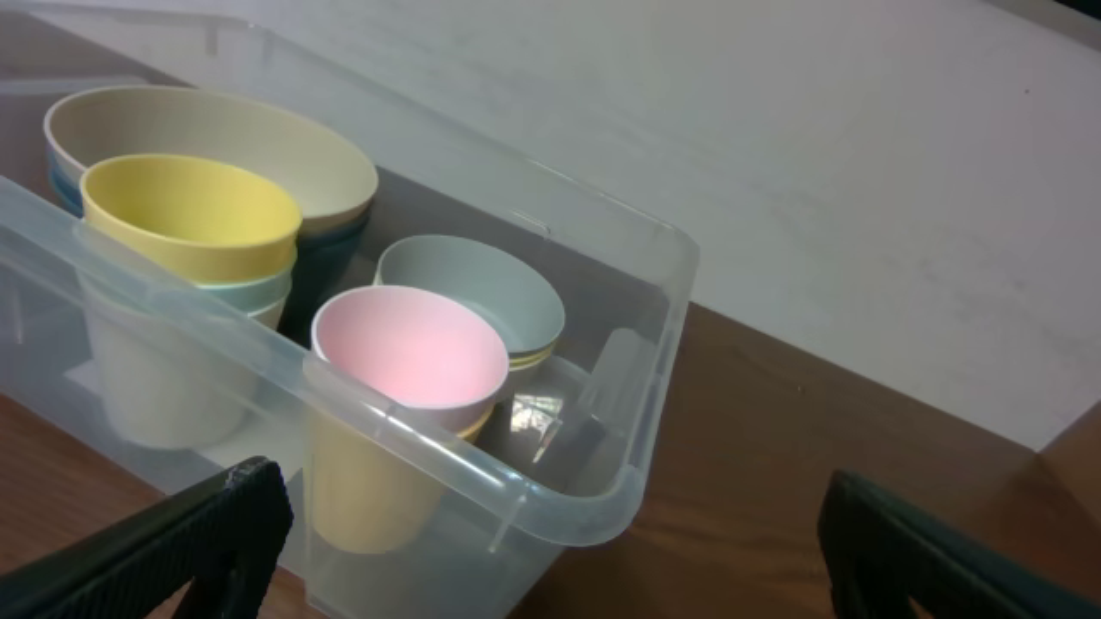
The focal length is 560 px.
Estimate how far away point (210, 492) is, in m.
0.077
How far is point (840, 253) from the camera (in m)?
0.543
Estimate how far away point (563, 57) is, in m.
0.518
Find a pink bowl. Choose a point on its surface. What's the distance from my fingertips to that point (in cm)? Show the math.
Where the fingertips would meet: pixel (544, 512), depth ~ 9.5 cm
Pink bowl: pixel (399, 336), depth ~ 22.9 cm
Ahead = object depth - fingertip depth = 22.9 - 9.5 = 13.4 cm
Right of the fingertips ~ -6.0 cm
Down from the fingertips ~ -2.3 cm
Total distance = sqrt(ahead**2 + right**2 + down**2) = sqrt(13.4**2 + (-6.0)**2 + (-2.3)**2) = 14.9 cm
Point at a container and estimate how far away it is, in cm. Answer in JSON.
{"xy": [510, 489], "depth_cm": 13.3}
